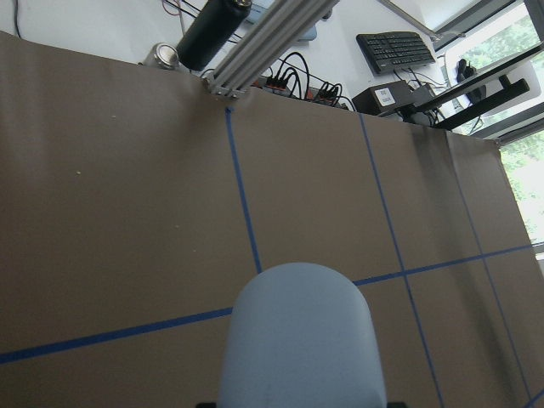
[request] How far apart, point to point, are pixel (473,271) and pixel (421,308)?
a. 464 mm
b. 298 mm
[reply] b. 298 mm
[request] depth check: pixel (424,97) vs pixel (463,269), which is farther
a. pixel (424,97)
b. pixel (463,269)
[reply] a. pixel (424,97)
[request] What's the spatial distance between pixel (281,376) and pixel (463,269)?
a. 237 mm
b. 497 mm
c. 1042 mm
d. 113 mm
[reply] c. 1042 mm
